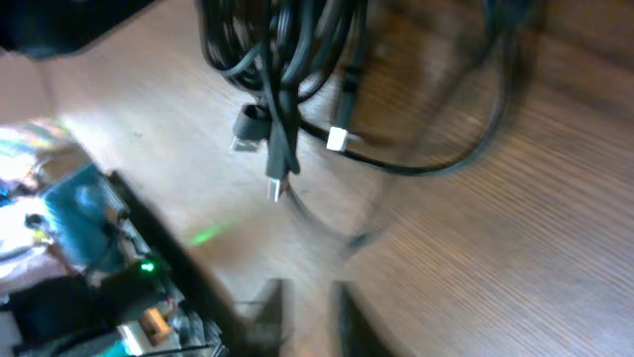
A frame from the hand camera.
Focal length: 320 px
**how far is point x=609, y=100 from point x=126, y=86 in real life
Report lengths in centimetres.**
The distance is about 36.1 centimetres.

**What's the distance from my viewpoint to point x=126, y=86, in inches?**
That's 12.5 inches.

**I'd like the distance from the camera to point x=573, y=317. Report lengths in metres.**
Roughly 0.101 metres.

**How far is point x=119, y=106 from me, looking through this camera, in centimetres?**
That's 35.7 centimetres.

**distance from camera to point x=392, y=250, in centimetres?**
Estimated at 14.5 centimetres.

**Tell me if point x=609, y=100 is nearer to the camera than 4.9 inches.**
yes

